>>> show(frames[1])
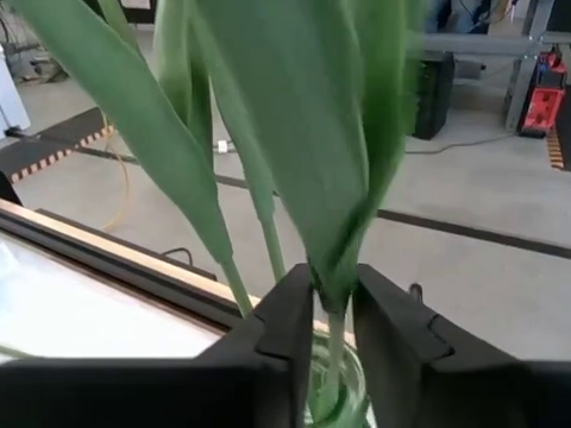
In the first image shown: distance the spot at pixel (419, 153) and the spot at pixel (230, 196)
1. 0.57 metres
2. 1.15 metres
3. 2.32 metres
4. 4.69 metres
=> 2.
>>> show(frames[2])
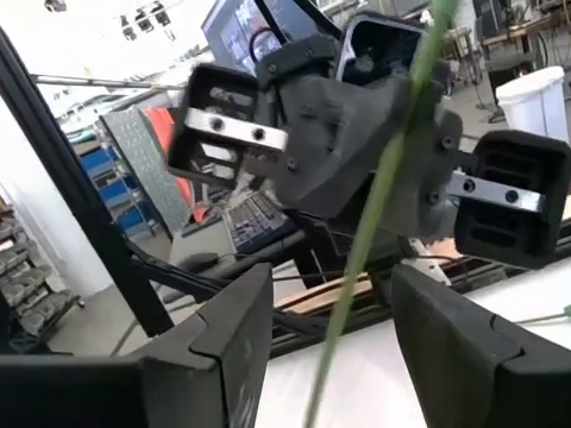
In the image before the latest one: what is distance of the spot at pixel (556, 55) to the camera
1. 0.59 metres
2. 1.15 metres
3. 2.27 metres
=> 3.
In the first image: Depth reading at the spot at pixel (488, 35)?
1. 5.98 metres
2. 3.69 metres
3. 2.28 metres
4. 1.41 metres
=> 3.
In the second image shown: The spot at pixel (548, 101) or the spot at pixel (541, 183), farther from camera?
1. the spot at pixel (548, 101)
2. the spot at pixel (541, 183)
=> 1.
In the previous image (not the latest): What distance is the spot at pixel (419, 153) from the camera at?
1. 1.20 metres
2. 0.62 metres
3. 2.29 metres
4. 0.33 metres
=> 3.
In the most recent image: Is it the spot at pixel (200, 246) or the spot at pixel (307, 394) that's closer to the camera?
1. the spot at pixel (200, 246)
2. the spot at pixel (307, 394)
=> 2.
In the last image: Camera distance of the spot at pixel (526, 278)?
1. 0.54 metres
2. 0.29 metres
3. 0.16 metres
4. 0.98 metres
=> 1.
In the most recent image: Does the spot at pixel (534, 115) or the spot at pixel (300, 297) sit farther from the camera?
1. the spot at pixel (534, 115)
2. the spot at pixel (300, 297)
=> 1.
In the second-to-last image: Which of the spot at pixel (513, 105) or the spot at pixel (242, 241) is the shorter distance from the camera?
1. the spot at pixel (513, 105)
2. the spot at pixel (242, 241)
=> 2.
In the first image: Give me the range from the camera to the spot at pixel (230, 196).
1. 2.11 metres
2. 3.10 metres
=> 1.
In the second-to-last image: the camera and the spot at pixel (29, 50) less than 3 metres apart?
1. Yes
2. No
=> 2.
